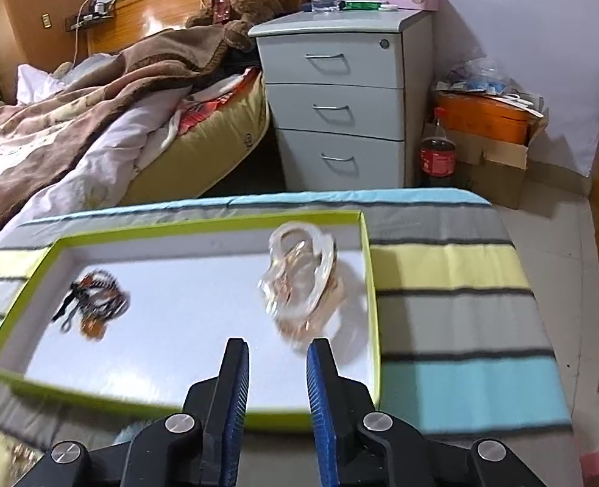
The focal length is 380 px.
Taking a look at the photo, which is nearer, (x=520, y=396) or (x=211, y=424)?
(x=211, y=424)

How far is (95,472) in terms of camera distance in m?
0.060

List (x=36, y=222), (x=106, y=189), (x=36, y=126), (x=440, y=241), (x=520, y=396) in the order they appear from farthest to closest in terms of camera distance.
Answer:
(x=36, y=126) > (x=106, y=189) > (x=36, y=222) > (x=440, y=241) > (x=520, y=396)

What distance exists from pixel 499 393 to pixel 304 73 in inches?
35.39

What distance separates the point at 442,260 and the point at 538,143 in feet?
3.883

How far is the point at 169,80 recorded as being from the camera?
85.8 centimetres

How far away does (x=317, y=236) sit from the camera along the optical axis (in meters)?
0.256

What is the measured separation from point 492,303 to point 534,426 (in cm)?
9.2

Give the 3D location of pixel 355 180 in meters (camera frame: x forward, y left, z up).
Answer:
(1.061, -0.162, 0.182)

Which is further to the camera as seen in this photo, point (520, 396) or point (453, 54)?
point (453, 54)

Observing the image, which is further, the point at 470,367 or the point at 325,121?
the point at 325,121

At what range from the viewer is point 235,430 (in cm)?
7.7

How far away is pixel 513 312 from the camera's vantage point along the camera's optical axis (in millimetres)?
223

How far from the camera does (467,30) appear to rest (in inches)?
39.39

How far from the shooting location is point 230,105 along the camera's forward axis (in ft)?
3.139

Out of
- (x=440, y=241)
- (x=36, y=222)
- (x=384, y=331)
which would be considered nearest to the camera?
(x=384, y=331)

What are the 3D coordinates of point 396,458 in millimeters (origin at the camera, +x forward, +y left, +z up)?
(64, -20, -42)

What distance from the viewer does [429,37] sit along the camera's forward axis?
0.980 meters

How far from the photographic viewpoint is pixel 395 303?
0.246 meters

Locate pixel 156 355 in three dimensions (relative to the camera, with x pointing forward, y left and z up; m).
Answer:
(0.232, 0.096, -0.075)

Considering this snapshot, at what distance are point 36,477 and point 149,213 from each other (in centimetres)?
35.0

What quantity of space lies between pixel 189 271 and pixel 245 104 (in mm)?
803

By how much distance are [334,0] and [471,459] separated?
1.155 m
